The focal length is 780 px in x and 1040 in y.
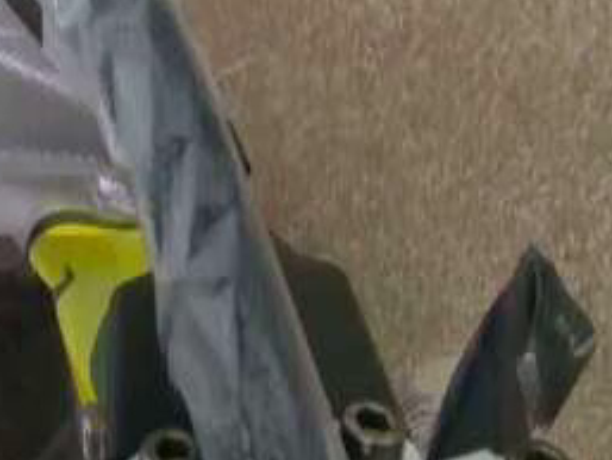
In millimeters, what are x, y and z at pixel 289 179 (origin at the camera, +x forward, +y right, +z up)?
(368, -9, 17)

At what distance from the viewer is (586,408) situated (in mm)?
325

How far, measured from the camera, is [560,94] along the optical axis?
0.340 metres

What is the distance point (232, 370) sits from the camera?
0.087 m

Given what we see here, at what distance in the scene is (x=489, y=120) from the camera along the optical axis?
34.6 centimetres

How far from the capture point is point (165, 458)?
0.299ft

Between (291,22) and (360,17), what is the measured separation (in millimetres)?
32

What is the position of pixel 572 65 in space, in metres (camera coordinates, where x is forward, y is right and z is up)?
(0.340, 0.103, 0.049)

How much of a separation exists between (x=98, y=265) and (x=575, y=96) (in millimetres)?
251

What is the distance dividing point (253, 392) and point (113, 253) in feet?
0.186

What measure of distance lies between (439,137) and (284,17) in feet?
0.271

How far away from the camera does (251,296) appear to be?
8.9 cm

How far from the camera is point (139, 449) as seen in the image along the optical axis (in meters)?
0.094

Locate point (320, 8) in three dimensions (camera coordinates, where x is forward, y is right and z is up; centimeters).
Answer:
(36.9, 0.5, 7.6)

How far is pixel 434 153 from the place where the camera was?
1.151ft

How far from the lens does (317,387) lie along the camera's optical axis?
9.2 cm
